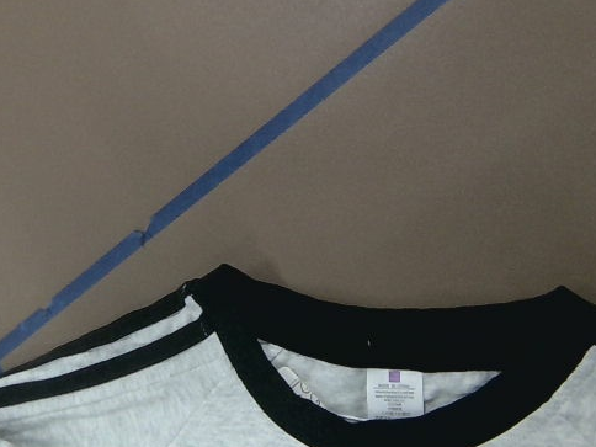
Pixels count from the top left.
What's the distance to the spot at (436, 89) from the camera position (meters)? 0.274
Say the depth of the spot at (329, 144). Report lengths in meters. 0.287
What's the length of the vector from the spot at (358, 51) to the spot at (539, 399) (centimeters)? 18.3
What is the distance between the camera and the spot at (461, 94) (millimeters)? 270
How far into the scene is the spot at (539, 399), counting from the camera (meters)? 0.249
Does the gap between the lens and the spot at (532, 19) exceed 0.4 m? Nope
